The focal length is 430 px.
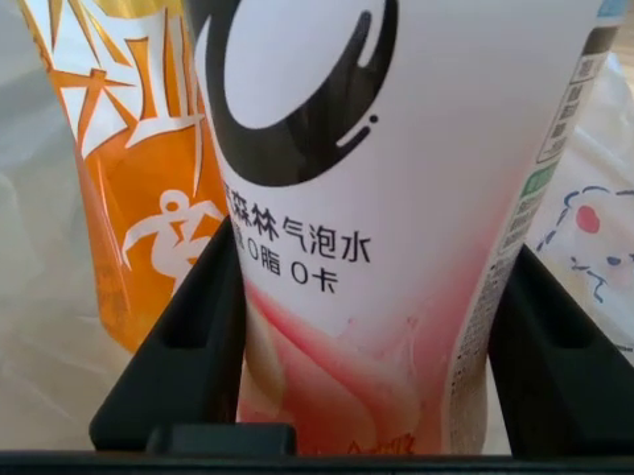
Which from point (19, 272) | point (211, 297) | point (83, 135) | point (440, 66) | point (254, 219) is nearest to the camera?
point (440, 66)

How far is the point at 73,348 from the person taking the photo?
166 mm

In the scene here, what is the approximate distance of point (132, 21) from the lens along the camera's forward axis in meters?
0.103

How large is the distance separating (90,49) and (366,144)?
88 mm

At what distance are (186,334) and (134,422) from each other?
21mm

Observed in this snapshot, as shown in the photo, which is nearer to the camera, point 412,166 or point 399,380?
point 412,166

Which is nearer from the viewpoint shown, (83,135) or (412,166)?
(412,166)

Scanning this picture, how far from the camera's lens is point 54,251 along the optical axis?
0.573 ft

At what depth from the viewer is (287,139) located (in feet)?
0.184

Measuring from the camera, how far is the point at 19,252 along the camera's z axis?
169 mm

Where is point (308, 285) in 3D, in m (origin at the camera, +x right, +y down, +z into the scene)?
(-0.001, 0.008, 0.068)

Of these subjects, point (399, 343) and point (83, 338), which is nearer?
point (399, 343)

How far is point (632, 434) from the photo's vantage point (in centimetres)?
6.2

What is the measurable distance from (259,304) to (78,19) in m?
0.081

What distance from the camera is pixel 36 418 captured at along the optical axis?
146 millimetres

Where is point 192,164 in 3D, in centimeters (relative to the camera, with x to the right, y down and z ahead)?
(-3.6, -2.1, 12.7)

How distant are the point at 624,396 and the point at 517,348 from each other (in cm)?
2.0

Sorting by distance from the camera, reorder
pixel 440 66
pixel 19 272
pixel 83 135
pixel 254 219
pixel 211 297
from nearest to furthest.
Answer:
pixel 440 66 < pixel 254 219 < pixel 211 297 < pixel 83 135 < pixel 19 272

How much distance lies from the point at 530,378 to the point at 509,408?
0.013m

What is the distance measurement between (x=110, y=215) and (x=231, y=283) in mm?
60

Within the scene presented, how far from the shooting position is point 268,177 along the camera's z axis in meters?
0.061

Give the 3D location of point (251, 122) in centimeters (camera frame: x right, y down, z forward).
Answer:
(-0.9, -1.5, 5.7)

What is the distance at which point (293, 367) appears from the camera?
80 millimetres
